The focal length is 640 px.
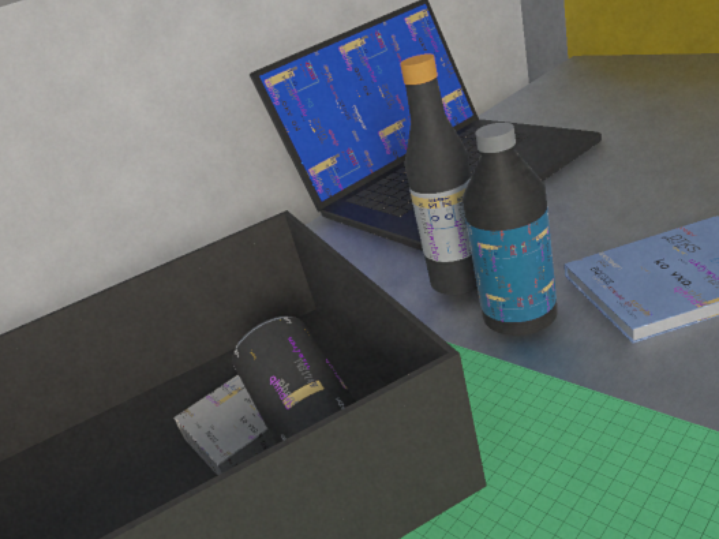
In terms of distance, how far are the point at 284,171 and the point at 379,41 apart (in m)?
0.238

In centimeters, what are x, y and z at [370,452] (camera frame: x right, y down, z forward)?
(0.7, 11.0, 38.2)

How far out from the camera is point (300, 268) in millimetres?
656

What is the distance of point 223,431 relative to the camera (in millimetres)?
509

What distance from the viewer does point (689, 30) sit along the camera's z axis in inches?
42.10

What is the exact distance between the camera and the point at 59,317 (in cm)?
56.4

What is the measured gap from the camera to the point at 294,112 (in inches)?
34.19

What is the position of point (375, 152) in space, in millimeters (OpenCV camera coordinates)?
(24, -171, 933)

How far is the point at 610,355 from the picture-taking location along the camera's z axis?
0.527 meters

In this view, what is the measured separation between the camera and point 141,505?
0.499 metres

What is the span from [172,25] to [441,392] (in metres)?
0.642

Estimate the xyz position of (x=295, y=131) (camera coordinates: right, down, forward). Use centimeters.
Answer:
(-8.8, -18.8, 86.8)

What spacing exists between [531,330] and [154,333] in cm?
35.4

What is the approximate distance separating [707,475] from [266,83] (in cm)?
67.4

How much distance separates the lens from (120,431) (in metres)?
0.584

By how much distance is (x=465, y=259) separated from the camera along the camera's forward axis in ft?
2.078

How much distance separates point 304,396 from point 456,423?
0.108m
